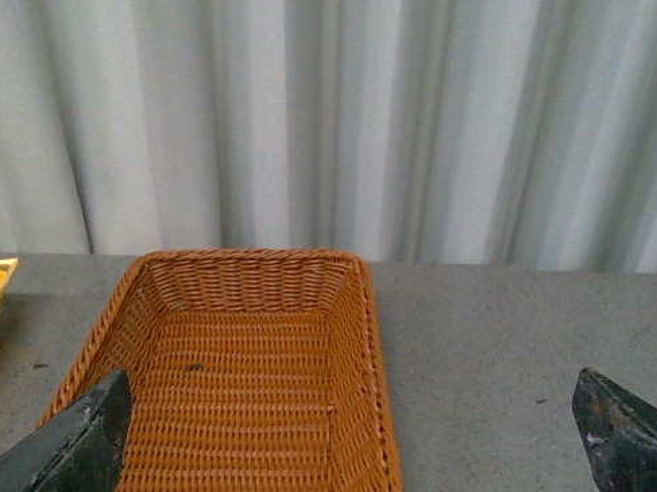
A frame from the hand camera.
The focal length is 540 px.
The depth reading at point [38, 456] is 7 centimeters.
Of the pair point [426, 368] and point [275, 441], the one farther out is point [426, 368].
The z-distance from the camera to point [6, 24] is 53 centimeters.
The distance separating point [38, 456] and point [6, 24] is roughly 60 centimeters.
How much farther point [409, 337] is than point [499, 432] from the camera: 11 centimeters.
